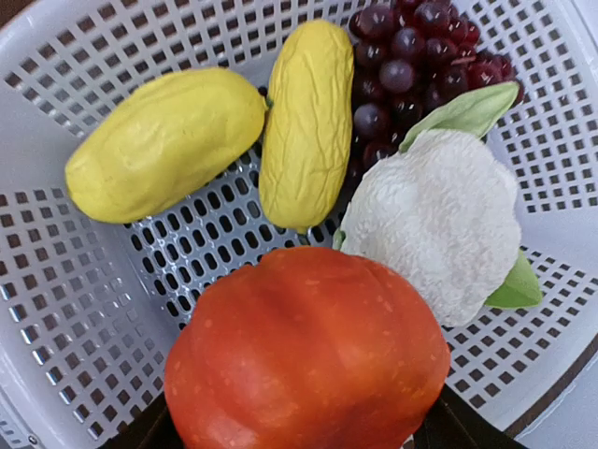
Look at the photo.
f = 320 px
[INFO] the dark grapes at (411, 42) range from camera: 14.4 centimeters.
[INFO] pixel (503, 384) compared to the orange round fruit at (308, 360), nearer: The orange round fruit at (308, 360).
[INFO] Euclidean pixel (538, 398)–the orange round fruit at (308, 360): 14.8 centimeters.
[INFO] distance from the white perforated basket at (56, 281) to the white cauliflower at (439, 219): 18.0 centimeters.
